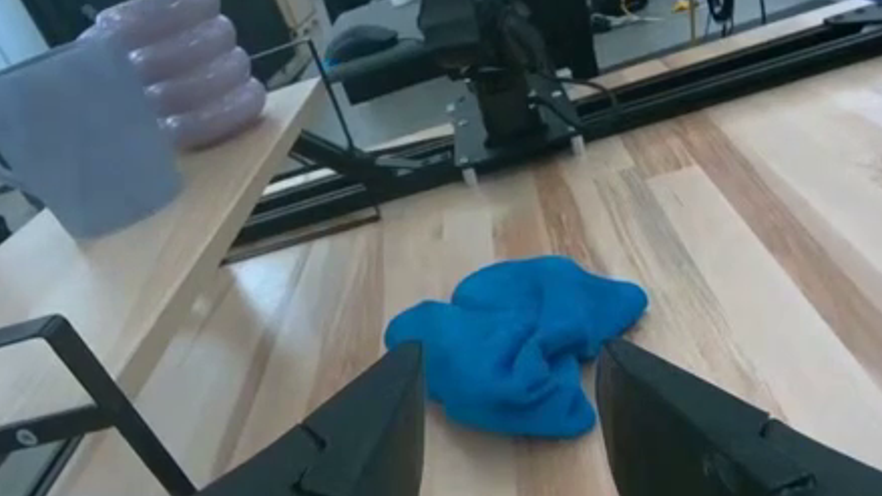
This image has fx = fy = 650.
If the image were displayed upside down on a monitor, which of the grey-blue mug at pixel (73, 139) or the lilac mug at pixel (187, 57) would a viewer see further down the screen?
The lilac mug
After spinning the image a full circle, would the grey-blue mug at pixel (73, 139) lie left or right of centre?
Left
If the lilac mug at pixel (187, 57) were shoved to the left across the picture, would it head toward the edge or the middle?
The edge
